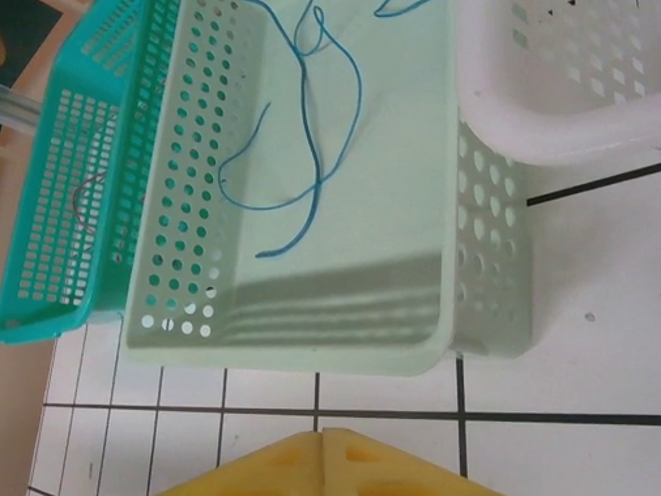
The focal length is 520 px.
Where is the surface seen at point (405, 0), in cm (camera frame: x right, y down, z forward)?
(4.9, -16.4, 34.8)

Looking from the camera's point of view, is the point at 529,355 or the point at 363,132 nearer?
the point at 529,355

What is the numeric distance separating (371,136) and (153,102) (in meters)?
0.191

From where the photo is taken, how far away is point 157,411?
0.443 metres

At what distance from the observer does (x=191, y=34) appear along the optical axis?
1.351 ft

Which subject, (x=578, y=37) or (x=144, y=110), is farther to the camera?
(x=144, y=110)

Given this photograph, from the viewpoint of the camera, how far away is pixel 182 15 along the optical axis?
0.411 meters

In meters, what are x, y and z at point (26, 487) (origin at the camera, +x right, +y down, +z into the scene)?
(-0.386, 0.305, 0.625)

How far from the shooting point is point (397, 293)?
29.2 centimetres

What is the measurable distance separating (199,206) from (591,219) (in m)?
0.270

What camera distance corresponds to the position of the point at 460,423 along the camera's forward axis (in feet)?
0.809

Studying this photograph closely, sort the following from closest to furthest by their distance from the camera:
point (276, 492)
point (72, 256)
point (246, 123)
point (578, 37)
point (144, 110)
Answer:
point (276, 492), point (578, 37), point (144, 110), point (246, 123), point (72, 256)

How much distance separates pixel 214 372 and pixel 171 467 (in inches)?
3.54

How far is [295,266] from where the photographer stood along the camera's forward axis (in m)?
0.358

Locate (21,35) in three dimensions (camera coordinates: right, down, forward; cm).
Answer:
(-38.8, -26.7, 63.9)

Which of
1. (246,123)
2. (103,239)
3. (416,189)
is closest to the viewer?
(416,189)

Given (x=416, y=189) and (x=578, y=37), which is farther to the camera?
(x=416, y=189)

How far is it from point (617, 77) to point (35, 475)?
709mm

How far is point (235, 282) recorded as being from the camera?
400mm

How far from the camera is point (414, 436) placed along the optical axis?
0.261 meters

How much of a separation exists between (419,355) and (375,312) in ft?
0.406

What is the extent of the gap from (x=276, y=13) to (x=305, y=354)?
14.01 inches

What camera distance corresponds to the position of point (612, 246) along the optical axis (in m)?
0.221
